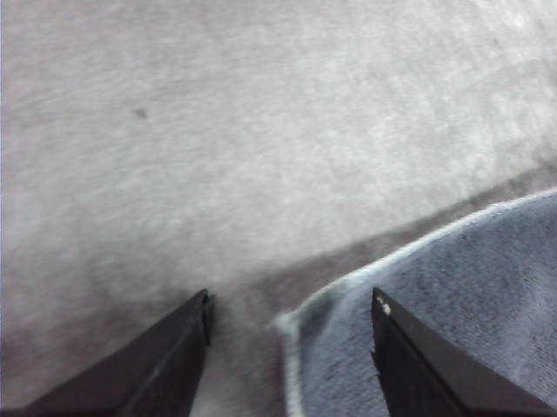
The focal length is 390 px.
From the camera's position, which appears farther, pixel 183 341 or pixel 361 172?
pixel 361 172

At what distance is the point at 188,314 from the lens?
105 millimetres

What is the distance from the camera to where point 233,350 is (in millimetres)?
129

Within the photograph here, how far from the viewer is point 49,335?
0.11 meters

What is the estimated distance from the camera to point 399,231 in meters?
0.17

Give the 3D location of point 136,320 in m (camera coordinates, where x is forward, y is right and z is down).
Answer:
(0.119, -0.046, 0.034)

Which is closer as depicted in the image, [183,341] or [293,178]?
[183,341]

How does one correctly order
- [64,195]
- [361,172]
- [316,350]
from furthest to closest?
[361,172] → [316,350] → [64,195]

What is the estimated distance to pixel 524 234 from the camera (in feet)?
0.70

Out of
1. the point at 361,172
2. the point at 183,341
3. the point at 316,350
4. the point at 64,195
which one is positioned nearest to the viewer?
the point at 183,341

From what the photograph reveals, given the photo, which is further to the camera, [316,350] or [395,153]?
[395,153]

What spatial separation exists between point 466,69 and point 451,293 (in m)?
0.13

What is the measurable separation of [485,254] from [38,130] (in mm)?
193

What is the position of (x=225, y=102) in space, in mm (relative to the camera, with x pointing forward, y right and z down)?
(152, -25, -40)

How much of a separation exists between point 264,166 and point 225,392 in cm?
8.0

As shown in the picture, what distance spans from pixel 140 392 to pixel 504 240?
0.624 ft

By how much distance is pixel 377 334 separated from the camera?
0.374ft

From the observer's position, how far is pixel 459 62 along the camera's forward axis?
0.23 meters

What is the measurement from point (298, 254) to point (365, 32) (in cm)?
12.2

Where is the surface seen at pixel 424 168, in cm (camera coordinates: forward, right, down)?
(19.2, 6.5, -1.9)

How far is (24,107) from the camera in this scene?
120 millimetres

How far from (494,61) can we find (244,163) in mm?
189

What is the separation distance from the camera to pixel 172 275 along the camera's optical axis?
126mm
